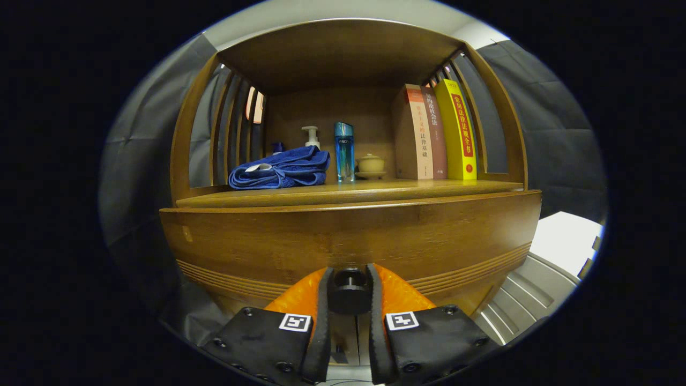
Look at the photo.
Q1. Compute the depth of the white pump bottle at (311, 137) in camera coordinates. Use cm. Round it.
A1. 53 cm

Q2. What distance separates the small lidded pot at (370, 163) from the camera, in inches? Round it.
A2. 19 in

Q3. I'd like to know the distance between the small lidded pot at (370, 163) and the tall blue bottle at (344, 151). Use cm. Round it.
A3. 10 cm

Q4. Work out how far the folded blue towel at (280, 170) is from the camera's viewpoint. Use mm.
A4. 299 mm

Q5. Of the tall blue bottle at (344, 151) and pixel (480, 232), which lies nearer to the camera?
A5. Pixel (480, 232)

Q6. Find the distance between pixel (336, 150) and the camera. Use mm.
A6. 528 mm

